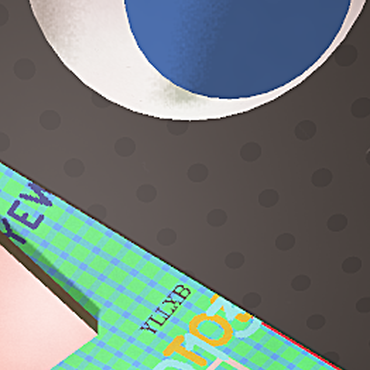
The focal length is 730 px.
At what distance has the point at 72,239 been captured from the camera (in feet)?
0.861

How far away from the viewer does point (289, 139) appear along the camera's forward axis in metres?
0.256

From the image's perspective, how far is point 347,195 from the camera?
26.8 cm

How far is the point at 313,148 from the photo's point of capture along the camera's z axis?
0.259 meters

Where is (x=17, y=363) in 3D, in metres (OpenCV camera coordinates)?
(-0.064, 0.069, 0.273)

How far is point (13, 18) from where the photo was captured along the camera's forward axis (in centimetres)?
22.8

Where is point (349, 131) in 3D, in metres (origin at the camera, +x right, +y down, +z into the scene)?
(0.055, -0.018, 0.257)

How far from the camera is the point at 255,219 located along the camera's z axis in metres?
0.268

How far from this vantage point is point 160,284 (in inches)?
10.80

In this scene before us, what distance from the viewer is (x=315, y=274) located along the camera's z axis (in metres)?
0.280

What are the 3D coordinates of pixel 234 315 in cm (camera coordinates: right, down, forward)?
(1.9, 5.0, 28.4)

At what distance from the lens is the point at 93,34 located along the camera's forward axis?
12.6 centimetres
